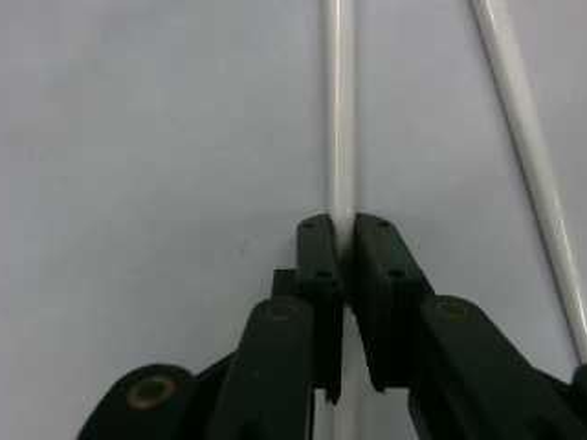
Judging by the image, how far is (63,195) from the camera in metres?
0.107

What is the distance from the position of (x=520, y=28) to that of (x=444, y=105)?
0.091 feet

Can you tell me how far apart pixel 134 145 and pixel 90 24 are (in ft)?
0.105

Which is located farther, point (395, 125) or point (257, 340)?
point (395, 125)

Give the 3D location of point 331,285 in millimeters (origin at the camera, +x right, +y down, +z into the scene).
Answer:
(7, 12, 72)

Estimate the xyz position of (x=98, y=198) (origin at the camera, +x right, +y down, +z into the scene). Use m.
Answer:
(-0.052, -0.006, 0.107)

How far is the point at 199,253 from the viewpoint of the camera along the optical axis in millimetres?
108

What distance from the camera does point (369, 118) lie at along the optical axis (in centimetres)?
10.4

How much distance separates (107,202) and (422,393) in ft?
0.292

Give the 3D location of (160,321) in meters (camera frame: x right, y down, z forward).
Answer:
(-0.036, 0.028, 0.110)

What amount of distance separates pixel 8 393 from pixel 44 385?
0.010 m

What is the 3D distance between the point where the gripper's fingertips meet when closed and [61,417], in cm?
9.2

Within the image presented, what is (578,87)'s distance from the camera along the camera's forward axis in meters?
0.103

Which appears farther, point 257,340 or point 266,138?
point 266,138

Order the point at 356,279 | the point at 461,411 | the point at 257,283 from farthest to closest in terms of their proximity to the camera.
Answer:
the point at 257,283, the point at 356,279, the point at 461,411

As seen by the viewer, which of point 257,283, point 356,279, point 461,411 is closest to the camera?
point 461,411

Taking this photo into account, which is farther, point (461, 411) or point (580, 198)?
point (580, 198)

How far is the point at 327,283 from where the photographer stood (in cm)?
7.2

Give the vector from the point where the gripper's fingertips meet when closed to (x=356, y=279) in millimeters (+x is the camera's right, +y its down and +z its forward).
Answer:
(0, 6, -24)

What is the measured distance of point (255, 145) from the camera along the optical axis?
0.105 m

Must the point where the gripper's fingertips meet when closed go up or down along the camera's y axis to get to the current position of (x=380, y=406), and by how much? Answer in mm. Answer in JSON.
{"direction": "down", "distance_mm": 40}

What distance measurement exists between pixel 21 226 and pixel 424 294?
0.104 meters

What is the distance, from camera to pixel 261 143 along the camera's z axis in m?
0.105

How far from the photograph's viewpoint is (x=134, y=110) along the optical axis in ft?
0.344

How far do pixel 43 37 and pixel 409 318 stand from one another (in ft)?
0.364

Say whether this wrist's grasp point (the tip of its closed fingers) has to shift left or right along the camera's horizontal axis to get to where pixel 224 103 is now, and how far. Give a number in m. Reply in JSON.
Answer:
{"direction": "left", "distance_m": 0.032}

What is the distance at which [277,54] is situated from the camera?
0.103 meters
